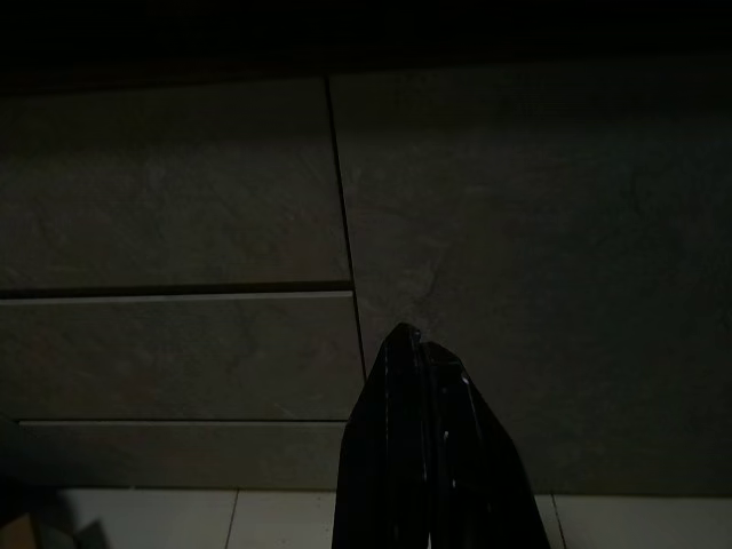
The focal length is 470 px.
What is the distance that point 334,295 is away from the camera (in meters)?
0.41

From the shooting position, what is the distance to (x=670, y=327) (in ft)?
1.39

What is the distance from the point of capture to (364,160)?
314 millimetres

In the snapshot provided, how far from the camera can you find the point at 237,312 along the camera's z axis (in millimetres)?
437

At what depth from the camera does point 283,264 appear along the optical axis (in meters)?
0.39

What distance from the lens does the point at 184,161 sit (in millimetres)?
321

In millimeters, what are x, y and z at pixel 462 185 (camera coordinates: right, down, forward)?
(65, -60, 325)

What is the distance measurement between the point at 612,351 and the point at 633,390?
79 mm

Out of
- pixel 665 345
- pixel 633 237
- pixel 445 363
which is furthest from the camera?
pixel 665 345

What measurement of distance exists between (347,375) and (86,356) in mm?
284

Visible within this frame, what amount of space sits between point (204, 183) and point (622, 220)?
30.8 cm

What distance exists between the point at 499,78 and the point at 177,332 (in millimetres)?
373

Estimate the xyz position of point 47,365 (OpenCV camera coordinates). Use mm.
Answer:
(-362, 106, 517)

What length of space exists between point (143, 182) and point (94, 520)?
737 millimetres

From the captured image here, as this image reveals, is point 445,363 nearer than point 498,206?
Yes

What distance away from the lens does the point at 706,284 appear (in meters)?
0.39

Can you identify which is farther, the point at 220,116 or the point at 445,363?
the point at 220,116

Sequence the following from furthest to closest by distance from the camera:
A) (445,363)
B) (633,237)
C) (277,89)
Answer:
(633,237) → (277,89) → (445,363)

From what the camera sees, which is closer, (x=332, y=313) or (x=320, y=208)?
(x=320, y=208)

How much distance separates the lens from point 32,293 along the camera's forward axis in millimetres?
436

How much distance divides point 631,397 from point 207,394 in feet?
1.57

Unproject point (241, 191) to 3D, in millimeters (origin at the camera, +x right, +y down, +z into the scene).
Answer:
(-93, -58, 337)

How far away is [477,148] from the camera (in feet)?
0.99
